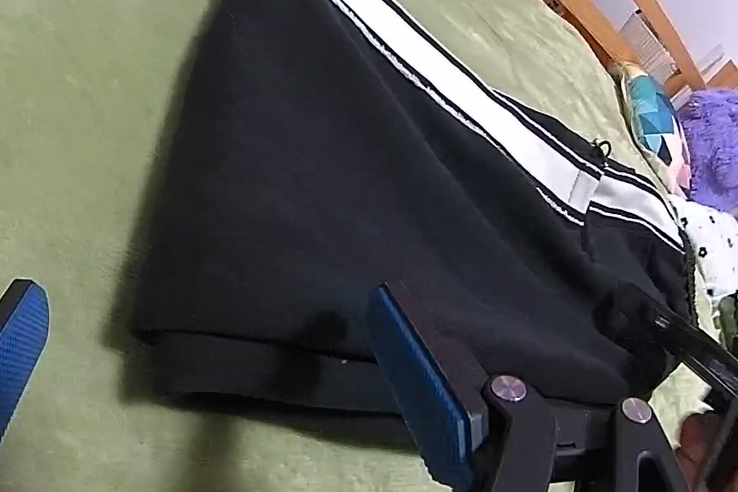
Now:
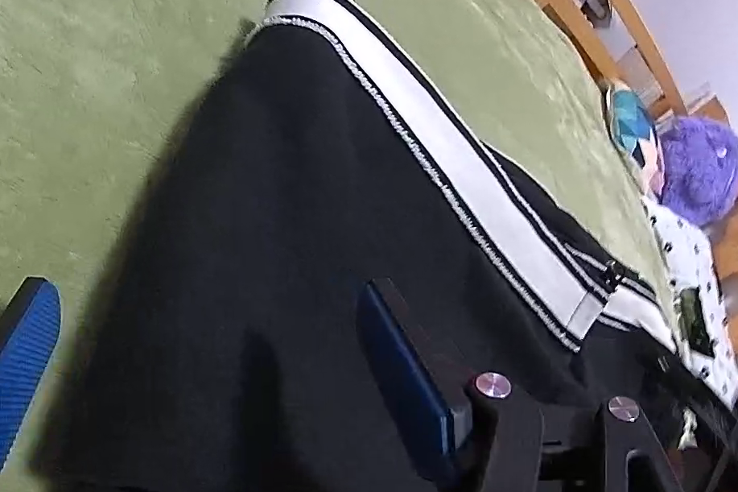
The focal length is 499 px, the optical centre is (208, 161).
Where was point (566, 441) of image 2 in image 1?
on the gripper
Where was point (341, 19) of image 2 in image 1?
moved
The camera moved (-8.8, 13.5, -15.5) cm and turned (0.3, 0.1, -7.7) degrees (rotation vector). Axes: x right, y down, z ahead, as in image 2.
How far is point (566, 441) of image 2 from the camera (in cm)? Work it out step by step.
Match in image 1: it moves with the camera, so can't triangulate
Depth: about 5.9 cm
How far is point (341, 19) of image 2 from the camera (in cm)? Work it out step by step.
Match in image 1: it moved, so can't triangulate
Depth: about 23.2 cm
